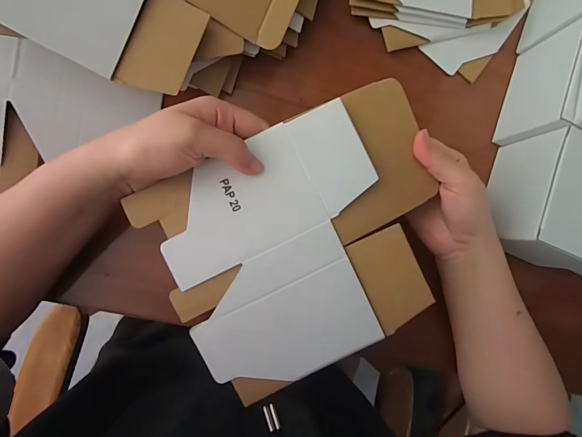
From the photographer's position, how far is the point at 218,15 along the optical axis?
277mm

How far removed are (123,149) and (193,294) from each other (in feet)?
0.40

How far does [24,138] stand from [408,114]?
32.7 centimetres

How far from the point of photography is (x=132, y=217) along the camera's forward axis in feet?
0.85

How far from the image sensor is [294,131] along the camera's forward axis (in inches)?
10.21

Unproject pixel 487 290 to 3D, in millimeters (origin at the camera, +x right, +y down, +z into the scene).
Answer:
(183, 67, 301)

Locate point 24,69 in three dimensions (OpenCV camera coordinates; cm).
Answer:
(-21.8, -12.2, 26.4)

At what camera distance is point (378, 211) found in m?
0.27

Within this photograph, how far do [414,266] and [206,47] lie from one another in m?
0.26

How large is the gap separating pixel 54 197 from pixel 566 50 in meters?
0.47

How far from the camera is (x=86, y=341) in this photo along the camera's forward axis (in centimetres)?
48.5

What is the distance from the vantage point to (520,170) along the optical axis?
13.23 inches

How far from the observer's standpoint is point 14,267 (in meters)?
0.25

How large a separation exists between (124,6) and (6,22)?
0.261ft

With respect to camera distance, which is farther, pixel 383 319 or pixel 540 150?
pixel 540 150

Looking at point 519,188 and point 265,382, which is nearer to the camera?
point 265,382

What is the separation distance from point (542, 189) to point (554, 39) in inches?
6.71

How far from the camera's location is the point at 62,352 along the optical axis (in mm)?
429

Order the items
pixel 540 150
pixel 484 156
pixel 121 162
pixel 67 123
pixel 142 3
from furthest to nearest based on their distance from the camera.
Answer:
1. pixel 484 156
2. pixel 540 150
3. pixel 67 123
4. pixel 142 3
5. pixel 121 162

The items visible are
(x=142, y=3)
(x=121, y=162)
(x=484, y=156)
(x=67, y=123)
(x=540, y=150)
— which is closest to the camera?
(x=121, y=162)

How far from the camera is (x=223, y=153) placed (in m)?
0.23

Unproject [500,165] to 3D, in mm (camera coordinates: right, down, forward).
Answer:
(236, -59, 364)

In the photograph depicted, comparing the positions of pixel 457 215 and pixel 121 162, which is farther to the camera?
pixel 457 215
